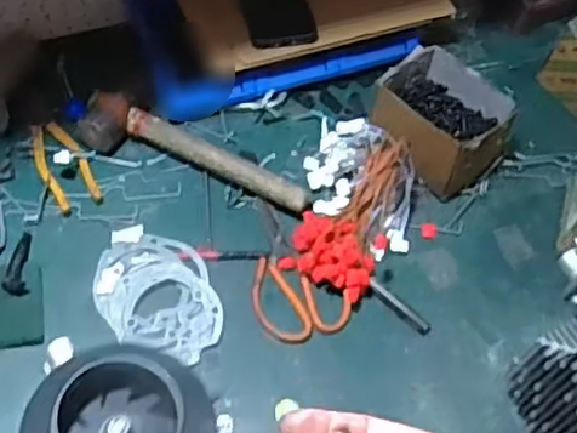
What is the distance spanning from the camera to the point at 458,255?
34.69 inches

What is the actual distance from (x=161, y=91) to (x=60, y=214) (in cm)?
19.7

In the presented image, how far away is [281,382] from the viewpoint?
78.2 centimetres

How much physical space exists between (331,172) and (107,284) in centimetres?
28.4

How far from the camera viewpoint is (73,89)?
92.0 cm

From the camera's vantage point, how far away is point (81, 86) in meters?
0.931

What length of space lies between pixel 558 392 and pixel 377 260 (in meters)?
0.233

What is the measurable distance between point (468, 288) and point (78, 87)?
513 millimetres

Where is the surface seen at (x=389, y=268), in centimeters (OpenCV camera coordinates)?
(11.0, 5.6, 85.9)

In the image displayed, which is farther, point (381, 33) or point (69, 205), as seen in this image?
point (381, 33)

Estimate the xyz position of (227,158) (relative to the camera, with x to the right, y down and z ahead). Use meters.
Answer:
(-0.070, -0.066, 0.876)

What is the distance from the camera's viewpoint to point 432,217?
90.0cm

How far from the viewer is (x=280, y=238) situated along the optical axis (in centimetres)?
85.6

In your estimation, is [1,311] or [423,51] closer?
[1,311]

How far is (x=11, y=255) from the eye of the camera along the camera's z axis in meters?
0.801

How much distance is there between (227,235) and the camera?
0.848 metres

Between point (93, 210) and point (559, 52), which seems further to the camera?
point (559, 52)

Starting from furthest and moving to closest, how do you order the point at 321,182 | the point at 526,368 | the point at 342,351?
1. the point at 321,182
2. the point at 342,351
3. the point at 526,368

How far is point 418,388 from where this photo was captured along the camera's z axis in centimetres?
78.8

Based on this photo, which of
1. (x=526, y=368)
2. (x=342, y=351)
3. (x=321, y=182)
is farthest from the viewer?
(x=321, y=182)

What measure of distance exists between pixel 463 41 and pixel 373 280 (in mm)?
400

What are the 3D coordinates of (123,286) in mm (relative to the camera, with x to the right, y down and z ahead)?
(-172, 73, 803)

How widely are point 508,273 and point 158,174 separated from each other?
1.342ft
